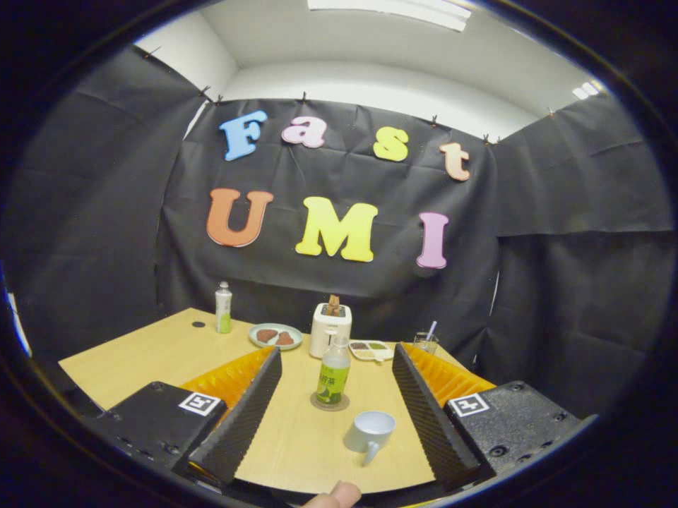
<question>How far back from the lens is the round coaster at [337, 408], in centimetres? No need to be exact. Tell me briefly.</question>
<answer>The round coaster at [337, 408] sits 40 centimetres from the camera.</answer>
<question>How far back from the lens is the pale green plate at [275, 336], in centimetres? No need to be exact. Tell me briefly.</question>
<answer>The pale green plate at [275, 336] sits 74 centimetres from the camera.</answer>
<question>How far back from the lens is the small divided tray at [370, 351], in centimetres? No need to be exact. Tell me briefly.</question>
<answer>The small divided tray at [370, 351] sits 73 centimetres from the camera.</answer>
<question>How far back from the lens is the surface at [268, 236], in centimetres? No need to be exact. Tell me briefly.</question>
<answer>The surface at [268, 236] sits 96 centimetres from the camera.</answer>
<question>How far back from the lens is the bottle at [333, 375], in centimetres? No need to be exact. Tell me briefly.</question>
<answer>The bottle at [333, 375] sits 40 centimetres from the camera.</answer>
